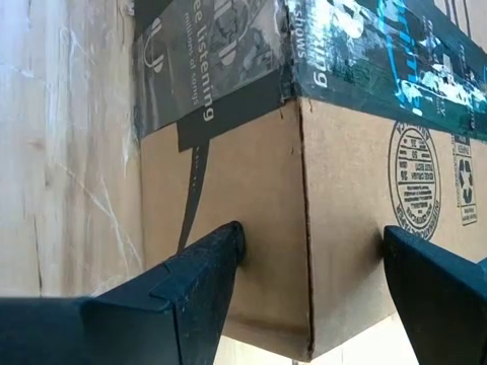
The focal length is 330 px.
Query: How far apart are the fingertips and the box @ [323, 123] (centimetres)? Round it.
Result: 4
